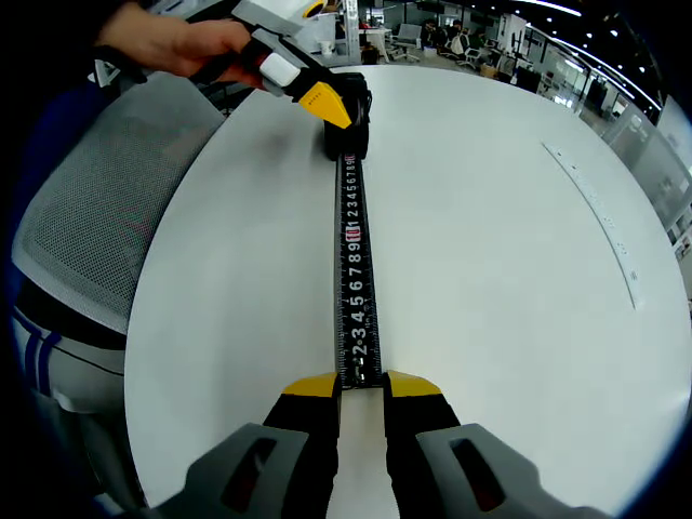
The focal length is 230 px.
> Estimate the camera's range to the point at (505, 196). Measure in cm.
Around 18.8cm.
> how far is the point at (505, 196) from the point at (265, 87) in real life
Measure in cm.
Best guess: 26.0cm.
> What distance is the point at (508, 406) from the camera at, in cm?
It's 10.5cm away.
